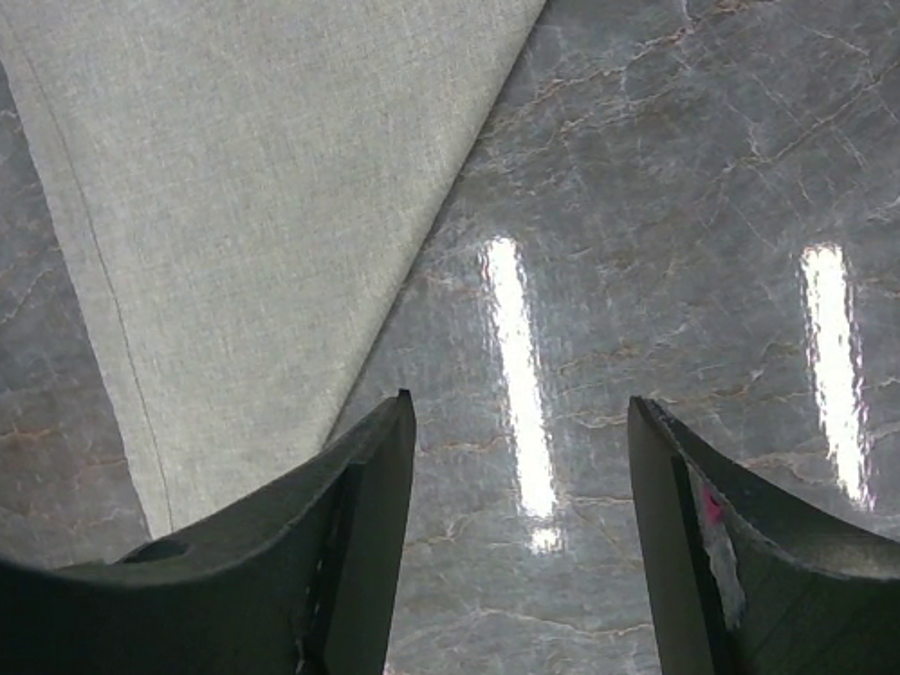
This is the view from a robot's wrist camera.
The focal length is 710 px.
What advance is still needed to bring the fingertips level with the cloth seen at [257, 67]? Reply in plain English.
Something like 9.7 inches.
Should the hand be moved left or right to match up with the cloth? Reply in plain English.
Looks like left.
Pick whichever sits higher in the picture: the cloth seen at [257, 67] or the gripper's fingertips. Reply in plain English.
The cloth seen at [257, 67] is higher in the picture.
